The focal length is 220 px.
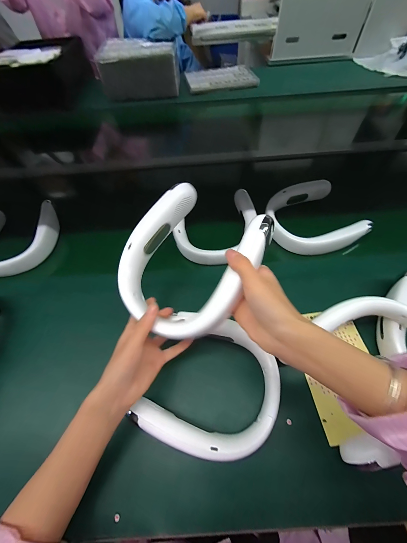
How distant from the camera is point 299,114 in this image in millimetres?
1363

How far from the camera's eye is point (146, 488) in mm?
301

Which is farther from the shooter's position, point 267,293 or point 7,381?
point 7,381

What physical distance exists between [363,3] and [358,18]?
4.6 centimetres

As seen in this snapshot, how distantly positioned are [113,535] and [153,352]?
21.4 centimetres

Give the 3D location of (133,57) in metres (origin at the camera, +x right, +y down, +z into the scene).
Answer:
(-0.286, -0.872, 0.901)

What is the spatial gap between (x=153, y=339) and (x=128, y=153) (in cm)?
128.0

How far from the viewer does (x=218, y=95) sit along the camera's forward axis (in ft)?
3.450

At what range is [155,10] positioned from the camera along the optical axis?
95.6cm

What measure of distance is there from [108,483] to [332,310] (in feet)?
1.323

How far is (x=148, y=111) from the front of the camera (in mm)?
1080

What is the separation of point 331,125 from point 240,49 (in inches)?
45.47

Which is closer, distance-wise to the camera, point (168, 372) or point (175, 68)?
point (168, 372)

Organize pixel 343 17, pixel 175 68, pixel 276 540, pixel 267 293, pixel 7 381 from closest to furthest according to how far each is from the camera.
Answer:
pixel 267 293, pixel 276 540, pixel 7 381, pixel 175 68, pixel 343 17

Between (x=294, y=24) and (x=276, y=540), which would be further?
(x=294, y=24)

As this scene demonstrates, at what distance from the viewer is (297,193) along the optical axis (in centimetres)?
55.5

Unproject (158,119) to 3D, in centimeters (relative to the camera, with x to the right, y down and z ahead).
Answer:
(-22.6, -76.4, 111.4)

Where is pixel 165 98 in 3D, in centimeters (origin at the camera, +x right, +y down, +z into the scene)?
(-17.2, -78.9, 100.7)

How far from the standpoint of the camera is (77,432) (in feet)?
0.818

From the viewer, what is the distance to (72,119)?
1163 mm

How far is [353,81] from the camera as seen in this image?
1134mm

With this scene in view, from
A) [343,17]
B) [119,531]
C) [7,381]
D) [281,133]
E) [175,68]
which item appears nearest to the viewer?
[119,531]

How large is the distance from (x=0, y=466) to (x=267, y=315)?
1.696 ft
